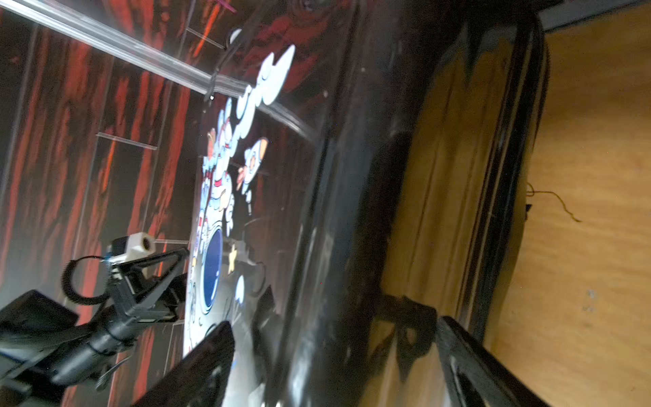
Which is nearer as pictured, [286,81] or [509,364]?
[286,81]

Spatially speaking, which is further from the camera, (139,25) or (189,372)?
(139,25)

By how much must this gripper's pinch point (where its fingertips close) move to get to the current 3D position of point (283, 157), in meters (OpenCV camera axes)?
(-0.020, -0.070, 0.010)

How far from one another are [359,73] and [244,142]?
9.7cm

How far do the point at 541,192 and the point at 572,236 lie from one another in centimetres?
4.0

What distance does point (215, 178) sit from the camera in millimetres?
186

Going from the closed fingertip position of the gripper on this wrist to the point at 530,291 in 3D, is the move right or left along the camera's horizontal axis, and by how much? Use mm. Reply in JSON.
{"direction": "right", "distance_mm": 179}

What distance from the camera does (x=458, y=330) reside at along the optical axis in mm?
83

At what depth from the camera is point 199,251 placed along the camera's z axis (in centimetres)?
19.7

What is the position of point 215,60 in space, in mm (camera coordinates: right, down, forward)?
(-261, -310, 535)

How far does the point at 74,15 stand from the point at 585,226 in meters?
0.860

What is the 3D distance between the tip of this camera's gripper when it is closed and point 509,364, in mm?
212

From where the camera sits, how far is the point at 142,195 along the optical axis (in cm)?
59.0

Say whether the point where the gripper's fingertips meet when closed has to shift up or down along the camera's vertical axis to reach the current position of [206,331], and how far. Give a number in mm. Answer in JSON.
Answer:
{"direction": "down", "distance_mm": 31}

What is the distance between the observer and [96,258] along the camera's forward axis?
1.805ft

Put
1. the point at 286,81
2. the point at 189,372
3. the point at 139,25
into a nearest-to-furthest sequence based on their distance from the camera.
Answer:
the point at 189,372, the point at 286,81, the point at 139,25

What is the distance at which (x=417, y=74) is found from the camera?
2.99 inches

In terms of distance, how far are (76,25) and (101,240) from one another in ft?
1.443

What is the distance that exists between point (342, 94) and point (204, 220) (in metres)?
0.165

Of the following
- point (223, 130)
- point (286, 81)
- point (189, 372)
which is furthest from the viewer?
point (223, 130)

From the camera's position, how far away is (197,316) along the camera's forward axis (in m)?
0.175

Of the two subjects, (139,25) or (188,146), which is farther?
(188,146)

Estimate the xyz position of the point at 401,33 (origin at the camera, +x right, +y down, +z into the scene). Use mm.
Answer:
(25, -51, 74)

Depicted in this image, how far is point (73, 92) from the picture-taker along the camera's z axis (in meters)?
0.505

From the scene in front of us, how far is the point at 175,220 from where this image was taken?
637mm

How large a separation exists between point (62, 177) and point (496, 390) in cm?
78.0

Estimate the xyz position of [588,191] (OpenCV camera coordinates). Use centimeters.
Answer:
(21.1, -0.8, 18.3)
